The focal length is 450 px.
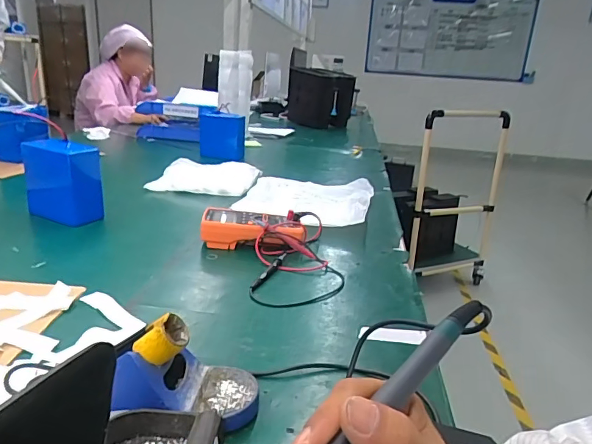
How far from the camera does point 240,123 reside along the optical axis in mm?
1466

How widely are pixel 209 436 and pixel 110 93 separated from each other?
1.838 metres

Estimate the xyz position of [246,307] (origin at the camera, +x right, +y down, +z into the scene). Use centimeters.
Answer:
(-6.7, 11.6, 61.4)

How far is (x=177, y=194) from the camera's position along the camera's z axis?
1060mm

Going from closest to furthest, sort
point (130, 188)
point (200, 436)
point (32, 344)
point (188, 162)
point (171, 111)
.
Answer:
1. point (200, 436)
2. point (32, 344)
3. point (130, 188)
4. point (188, 162)
5. point (171, 111)

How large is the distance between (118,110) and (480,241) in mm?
1733

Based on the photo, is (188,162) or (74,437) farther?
(188,162)

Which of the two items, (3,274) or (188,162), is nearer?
(3,274)

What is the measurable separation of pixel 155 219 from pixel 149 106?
0.829 m

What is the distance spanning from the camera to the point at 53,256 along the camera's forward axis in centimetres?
70.2

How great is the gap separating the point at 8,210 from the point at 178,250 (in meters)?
0.389

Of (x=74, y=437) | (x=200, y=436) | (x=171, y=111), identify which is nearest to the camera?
(x=74, y=437)

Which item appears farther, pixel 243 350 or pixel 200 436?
pixel 243 350

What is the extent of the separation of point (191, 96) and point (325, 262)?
46.23 inches

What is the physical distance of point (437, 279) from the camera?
2.151 metres

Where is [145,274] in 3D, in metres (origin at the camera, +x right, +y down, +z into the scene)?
(-0.230, 0.081, 0.688)

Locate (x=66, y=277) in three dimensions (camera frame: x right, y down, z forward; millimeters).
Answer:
(-329, 80, 643)

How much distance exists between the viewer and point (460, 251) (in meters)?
2.132

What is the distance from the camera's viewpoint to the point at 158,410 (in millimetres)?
388

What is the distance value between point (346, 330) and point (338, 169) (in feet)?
2.861

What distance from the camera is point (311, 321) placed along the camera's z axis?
1.930ft

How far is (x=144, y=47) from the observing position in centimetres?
188.5

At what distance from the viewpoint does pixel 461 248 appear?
84.85 inches
